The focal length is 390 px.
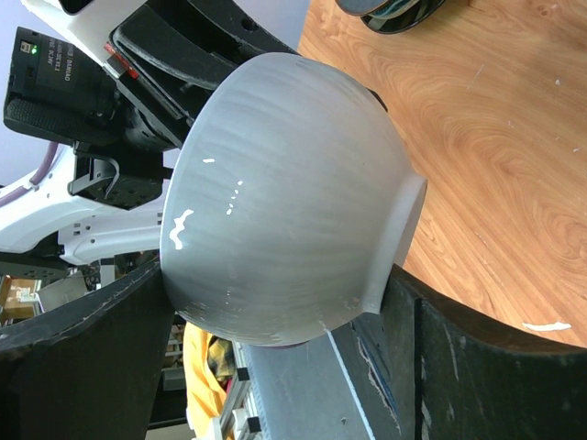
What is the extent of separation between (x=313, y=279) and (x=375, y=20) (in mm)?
362

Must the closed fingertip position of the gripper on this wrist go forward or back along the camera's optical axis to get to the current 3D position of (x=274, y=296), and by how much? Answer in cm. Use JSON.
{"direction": "back", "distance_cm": 3.1}

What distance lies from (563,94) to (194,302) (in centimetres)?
26.4

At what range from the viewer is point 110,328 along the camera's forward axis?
92 millimetres

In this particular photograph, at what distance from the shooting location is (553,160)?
25.7 cm

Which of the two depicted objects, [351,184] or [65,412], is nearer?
[65,412]

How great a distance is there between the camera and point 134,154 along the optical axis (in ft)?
1.012

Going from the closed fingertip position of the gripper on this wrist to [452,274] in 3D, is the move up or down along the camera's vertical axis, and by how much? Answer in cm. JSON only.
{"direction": "down", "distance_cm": 3.0}

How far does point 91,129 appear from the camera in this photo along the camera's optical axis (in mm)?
264

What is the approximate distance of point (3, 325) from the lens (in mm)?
3950

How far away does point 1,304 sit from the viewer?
381.7 centimetres

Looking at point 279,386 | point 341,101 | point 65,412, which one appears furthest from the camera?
point 279,386

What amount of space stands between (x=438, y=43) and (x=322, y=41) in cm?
25.4

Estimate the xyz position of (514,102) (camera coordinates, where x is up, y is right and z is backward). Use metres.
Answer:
(0.086, 0.160, -0.284)

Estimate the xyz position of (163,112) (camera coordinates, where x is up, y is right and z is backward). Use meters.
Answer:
(0.056, -0.068, -0.205)

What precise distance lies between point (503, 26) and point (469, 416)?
1.029ft

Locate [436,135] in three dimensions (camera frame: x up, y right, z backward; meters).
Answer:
(0.077, 0.129, -0.356)

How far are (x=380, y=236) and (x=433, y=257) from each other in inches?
10.17

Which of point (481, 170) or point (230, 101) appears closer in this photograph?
point (230, 101)

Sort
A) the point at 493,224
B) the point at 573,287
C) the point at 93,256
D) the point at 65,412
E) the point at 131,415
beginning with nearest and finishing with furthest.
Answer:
the point at 65,412 → the point at 131,415 → the point at 573,287 → the point at 493,224 → the point at 93,256

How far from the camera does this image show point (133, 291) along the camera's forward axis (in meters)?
0.106

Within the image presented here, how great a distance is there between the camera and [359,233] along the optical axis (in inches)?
4.66

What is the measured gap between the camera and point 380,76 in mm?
437

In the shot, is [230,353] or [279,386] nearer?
[279,386]

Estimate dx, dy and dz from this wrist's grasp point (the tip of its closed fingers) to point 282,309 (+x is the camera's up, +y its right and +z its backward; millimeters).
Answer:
(-10, 3, 28)

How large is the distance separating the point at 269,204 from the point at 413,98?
1.056 ft

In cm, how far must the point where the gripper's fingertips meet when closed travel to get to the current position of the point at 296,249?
3.8
